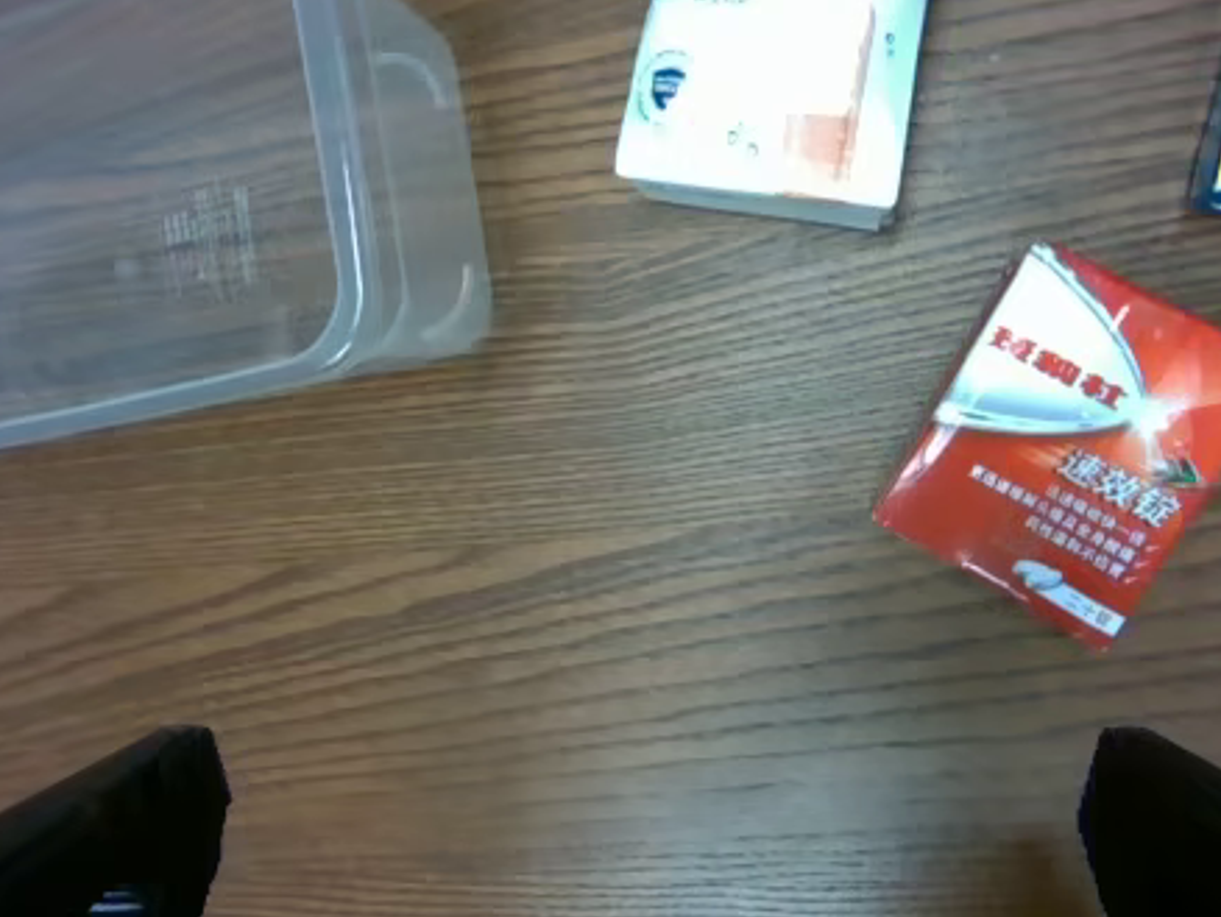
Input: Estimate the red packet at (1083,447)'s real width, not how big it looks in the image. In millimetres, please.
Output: about 71 millimetres
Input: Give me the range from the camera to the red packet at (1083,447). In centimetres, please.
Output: about 23.7 centimetres
